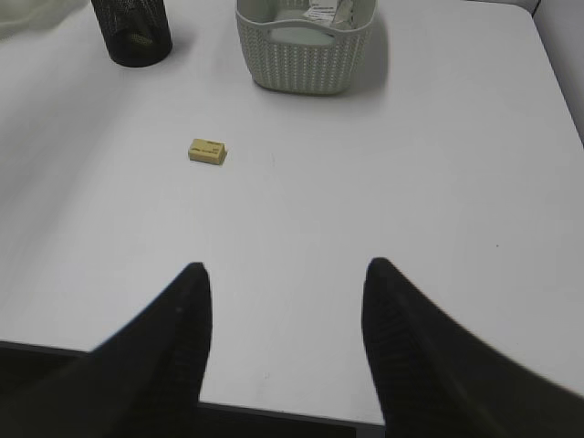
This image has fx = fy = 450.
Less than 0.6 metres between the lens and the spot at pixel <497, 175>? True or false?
True
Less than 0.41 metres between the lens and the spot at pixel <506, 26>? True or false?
False
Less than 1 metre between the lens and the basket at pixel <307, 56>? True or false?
True
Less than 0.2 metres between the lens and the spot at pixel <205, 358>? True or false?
True
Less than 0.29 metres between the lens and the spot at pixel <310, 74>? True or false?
False
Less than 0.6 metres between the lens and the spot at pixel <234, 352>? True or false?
True
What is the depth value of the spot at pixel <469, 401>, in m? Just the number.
0.062
